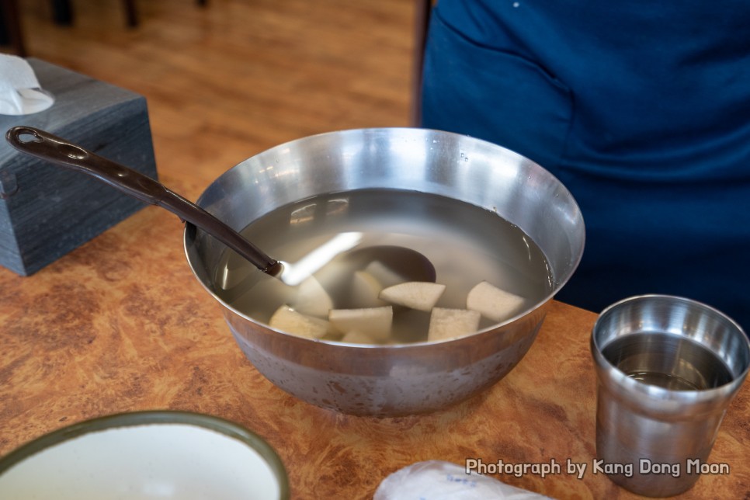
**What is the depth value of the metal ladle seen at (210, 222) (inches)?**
approx. 26.3 in

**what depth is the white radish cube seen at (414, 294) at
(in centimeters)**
approx. 67.7 cm

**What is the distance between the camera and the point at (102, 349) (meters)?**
approx. 0.723 m

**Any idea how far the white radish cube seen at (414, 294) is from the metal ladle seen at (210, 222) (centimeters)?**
approx. 12.7 cm

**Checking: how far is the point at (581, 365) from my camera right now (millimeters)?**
approx. 709 mm

